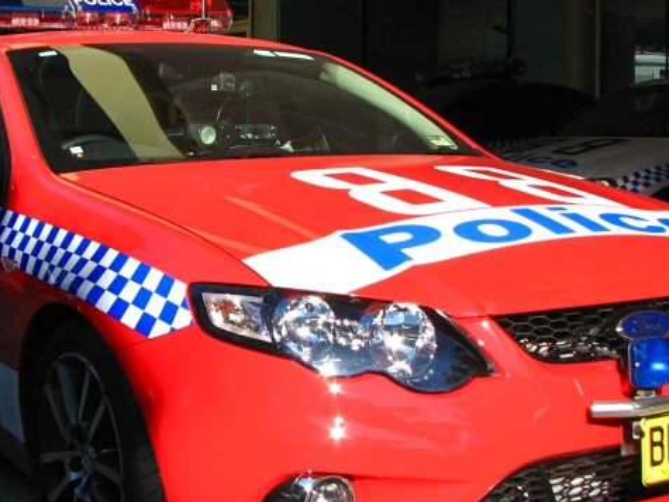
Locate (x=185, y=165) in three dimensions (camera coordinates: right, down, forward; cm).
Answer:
(-47, -27, 363)

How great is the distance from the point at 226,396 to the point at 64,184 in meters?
1.11

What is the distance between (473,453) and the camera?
2568 millimetres

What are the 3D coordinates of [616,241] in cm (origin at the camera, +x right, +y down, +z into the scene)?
(73, -2, 300)

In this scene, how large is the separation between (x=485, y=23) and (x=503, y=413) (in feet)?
52.8

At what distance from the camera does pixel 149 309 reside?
279 centimetres

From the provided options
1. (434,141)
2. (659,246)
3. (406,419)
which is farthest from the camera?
(434,141)

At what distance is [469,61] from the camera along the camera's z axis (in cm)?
1358

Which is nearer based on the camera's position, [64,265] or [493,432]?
[493,432]

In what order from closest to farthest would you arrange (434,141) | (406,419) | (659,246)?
(406,419), (659,246), (434,141)

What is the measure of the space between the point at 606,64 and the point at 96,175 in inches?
533

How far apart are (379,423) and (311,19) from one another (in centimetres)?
1579

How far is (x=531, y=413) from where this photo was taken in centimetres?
261

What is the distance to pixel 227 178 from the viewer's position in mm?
3472

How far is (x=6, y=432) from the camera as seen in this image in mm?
3588

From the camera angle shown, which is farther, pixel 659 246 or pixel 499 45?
pixel 499 45

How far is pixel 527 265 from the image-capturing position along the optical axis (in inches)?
111

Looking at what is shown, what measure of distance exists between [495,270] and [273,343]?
57 cm

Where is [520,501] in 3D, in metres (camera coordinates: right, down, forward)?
(0.43, 0.58, 2.69)

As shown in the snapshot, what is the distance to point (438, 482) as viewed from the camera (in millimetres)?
2575

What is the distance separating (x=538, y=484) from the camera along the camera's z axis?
2685 mm

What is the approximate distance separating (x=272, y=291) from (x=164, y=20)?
129 inches
